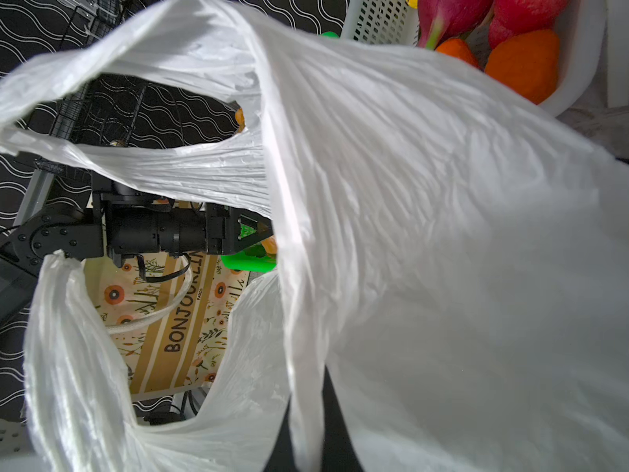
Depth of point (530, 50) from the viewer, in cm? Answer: 21.9 centimetres.
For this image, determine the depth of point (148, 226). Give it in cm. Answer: 32.3 centimetres.
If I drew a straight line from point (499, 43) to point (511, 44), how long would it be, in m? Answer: 0.015 metres.
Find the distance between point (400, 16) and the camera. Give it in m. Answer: 0.402 metres.
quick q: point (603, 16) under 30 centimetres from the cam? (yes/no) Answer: Yes.
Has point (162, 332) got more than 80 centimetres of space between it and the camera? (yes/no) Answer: No.
